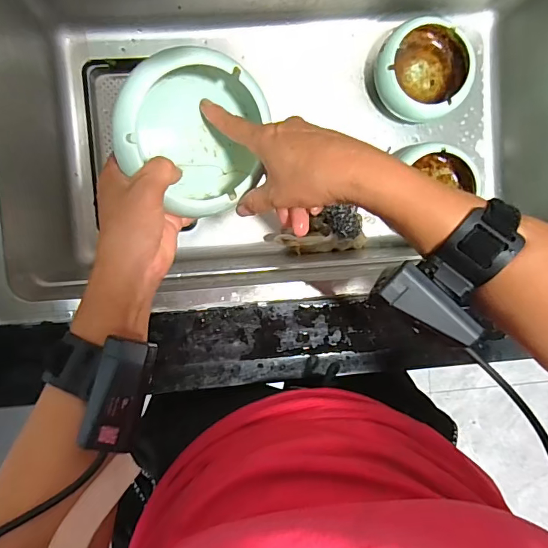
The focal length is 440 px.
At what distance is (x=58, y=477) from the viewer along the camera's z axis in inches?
10.50

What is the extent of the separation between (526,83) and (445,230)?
1.544ft

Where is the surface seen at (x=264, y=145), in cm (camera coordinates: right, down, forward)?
(-0.8, -9.5, 32.6)

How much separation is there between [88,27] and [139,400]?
21.51 inches

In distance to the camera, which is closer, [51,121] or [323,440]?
[323,440]

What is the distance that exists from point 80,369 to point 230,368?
6.86 inches

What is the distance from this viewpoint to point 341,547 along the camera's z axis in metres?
0.188

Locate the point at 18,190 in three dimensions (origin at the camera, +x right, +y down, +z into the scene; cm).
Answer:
(-27.0, -8.9, 44.7)

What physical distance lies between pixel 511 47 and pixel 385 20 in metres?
0.176

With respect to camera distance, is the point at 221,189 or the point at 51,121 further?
the point at 51,121

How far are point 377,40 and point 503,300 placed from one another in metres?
0.499

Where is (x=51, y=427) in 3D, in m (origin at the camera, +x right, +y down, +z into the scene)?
(-0.145, 0.100, 0.277)

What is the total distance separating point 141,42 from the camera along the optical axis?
0.599m

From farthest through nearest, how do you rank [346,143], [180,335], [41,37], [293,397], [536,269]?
[41,37]
[180,335]
[293,397]
[346,143]
[536,269]

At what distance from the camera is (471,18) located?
64.5cm

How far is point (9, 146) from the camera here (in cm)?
43.4

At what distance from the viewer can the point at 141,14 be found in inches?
22.39

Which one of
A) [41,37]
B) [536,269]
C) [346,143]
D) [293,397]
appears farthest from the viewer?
[41,37]

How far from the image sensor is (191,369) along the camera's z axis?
43.0cm

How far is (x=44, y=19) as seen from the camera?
1.714 ft

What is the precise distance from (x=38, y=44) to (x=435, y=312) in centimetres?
54.2

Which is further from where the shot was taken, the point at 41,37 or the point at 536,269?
the point at 41,37

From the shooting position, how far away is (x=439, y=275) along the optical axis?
294 millimetres
